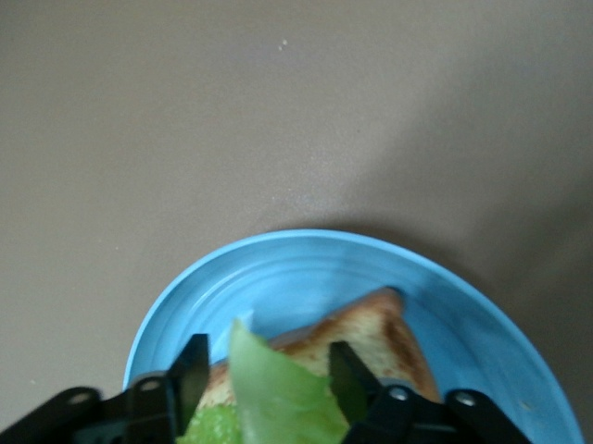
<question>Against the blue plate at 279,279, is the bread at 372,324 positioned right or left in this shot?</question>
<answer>right</answer>
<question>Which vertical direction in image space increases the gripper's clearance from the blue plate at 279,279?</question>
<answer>down</answer>
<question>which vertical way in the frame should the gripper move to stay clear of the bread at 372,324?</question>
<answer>down</answer>
